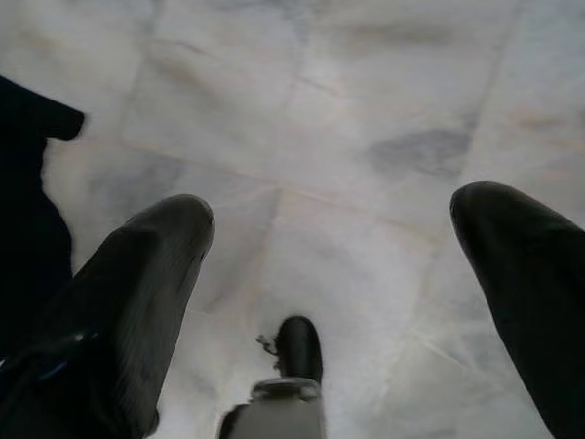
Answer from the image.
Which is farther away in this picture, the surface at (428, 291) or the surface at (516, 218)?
the surface at (428, 291)

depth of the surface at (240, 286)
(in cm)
64.2 centimeters

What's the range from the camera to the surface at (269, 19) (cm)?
67.0 centimeters

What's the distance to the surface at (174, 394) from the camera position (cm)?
63.7 centimeters

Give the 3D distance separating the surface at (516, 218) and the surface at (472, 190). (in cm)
2.2 centimeters

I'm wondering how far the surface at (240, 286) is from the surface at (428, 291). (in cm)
30.3 centimeters

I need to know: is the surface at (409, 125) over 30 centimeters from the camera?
yes

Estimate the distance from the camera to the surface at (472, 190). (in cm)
10.1 centimeters

